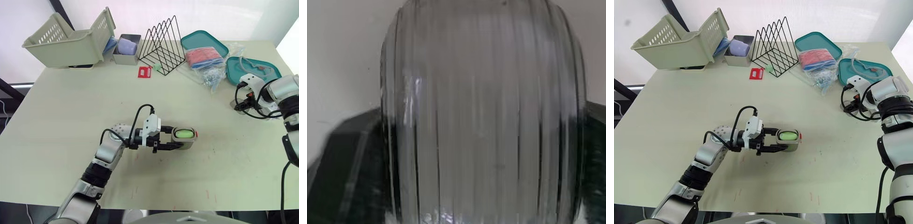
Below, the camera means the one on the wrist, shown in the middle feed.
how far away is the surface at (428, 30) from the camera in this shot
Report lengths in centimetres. 8.8
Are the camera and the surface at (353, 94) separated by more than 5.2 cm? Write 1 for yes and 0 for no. 1
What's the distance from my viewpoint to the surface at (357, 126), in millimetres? 86
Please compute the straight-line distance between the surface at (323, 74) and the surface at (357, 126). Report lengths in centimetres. 2.2
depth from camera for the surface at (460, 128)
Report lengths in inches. 3.3
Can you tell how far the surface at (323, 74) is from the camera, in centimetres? 10.0
